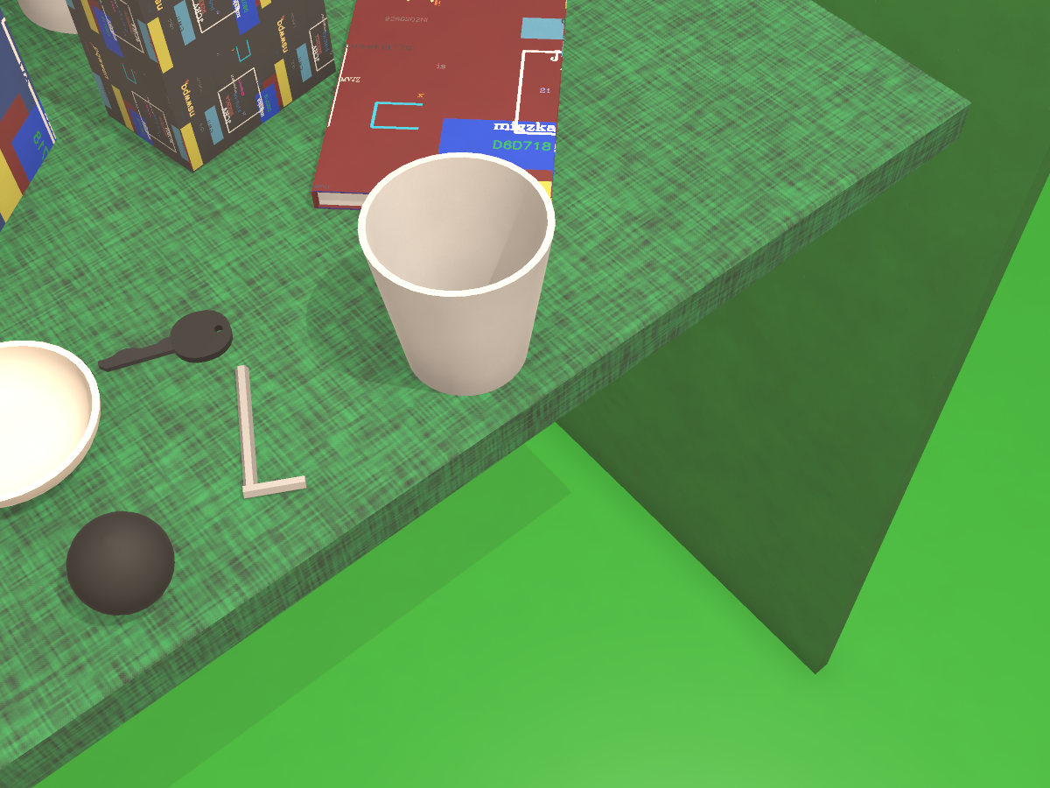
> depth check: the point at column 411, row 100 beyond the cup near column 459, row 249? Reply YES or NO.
YES
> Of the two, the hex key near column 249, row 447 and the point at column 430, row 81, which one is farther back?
the point at column 430, row 81
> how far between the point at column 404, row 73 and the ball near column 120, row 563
31.5 cm
